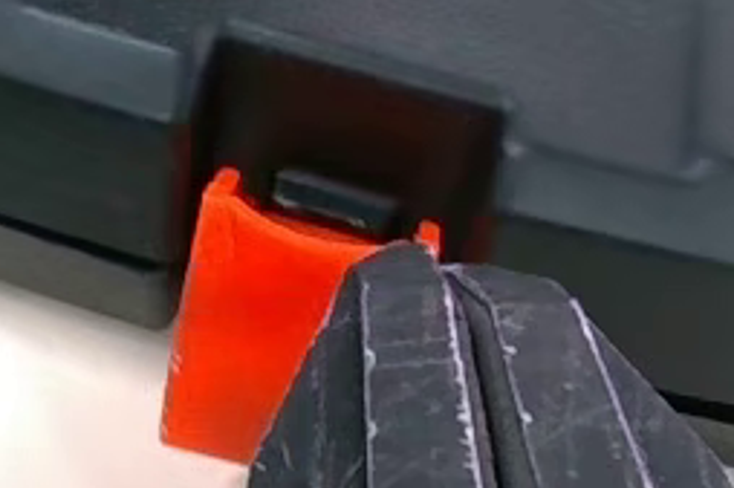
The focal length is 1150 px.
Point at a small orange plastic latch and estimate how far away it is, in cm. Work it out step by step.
Position in the image: (264, 278)
Endpoints: (180, 445), (293, 221)
Size in pixels = √((293 − 180)² + (445 − 221)²) = 251 px
Physical size ≈ 2.9 cm
Depth = focal length × physical size / size in pixels = 1150 × 2.9 / 251 = 13.3 cm
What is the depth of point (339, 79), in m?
0.134
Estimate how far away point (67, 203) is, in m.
0.151
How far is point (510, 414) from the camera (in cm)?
7.1
